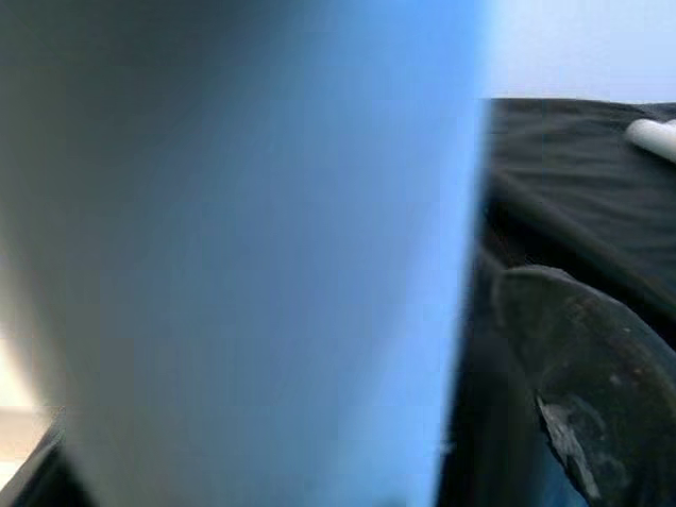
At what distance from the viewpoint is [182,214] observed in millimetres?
60

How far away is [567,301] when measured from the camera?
0.258 feet

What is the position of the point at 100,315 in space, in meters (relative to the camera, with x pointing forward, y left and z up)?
(0.080, 0.045, -0.012)

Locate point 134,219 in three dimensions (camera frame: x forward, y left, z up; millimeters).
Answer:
(63, 30, 5)

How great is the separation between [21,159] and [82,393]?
0.152 ft

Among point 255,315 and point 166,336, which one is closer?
point 166,336

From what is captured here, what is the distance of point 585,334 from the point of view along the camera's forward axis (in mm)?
72

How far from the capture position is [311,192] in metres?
0.066

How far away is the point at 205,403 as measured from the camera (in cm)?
10.4

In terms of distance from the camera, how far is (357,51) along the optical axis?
0.076 meters

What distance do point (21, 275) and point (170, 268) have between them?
0.034 meters

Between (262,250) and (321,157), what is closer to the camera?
(321,157)

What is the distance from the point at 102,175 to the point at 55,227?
2.0 centimetres

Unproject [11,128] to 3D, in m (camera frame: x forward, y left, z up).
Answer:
(0.066, 0.052, 0.020)

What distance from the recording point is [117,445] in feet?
0.234

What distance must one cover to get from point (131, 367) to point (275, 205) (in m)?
0.040

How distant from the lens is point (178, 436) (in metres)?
0.094

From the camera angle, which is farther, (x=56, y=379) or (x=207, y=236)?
(x=56, y=379)

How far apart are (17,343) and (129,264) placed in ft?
0.145

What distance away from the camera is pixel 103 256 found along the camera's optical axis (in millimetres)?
117

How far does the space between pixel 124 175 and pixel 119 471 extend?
54 millimetres
